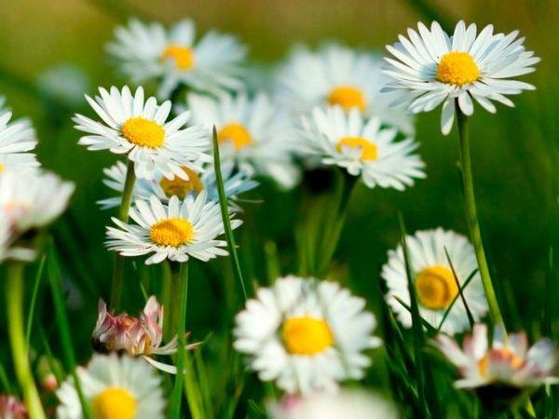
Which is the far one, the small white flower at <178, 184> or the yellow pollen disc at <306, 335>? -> the small white flower
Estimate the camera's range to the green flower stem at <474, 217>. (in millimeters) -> 225 millimetres
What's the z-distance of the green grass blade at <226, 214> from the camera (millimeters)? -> 222 millimetres
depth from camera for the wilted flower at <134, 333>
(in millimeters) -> 213 millimetres
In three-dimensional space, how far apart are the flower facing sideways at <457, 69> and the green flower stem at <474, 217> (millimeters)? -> 25 millimetres
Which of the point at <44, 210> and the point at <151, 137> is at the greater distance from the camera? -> the point at <151, 137>
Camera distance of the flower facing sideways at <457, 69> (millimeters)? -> 232 millimetres
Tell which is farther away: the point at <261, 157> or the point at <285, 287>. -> the point at <261, 157>
